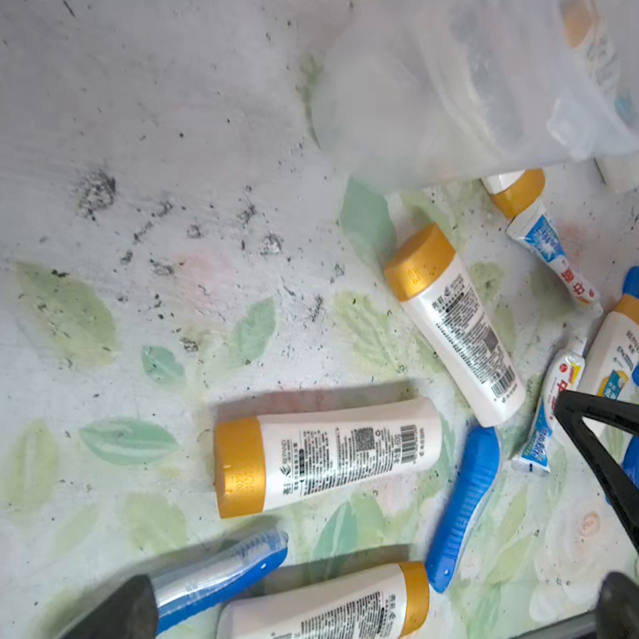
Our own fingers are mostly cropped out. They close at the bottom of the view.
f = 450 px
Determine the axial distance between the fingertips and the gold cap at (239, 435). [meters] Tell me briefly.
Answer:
The gold cap at (239, 435) is 0.094 m ahead.
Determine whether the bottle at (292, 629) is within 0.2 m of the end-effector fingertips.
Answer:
yes
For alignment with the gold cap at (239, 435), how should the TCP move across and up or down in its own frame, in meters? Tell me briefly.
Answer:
Move the gripper 0.062 m left and 0.030 m down.
